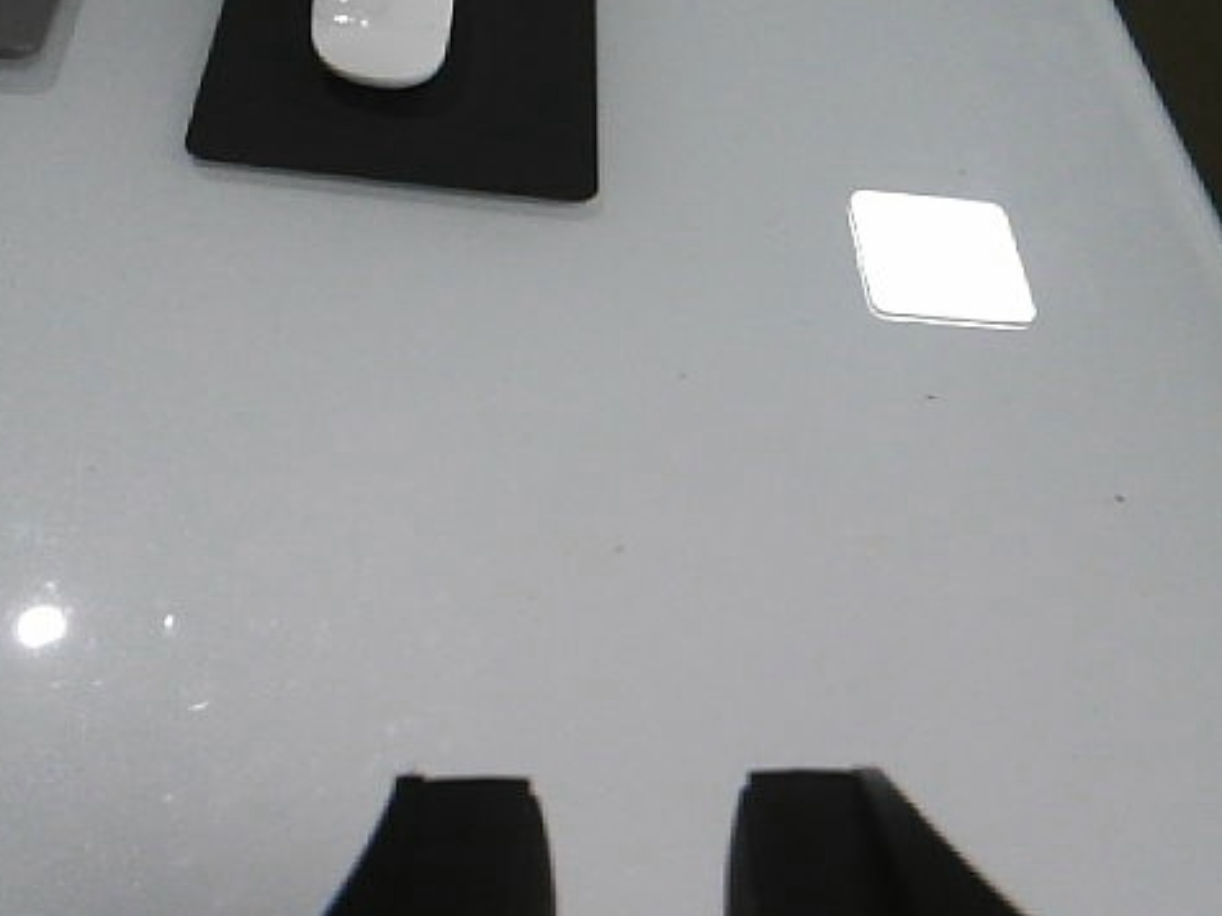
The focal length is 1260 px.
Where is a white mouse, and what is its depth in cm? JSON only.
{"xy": [382, 3], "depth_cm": 53.8}
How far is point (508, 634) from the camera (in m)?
0.398
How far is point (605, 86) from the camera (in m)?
0.568
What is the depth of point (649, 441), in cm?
45.3
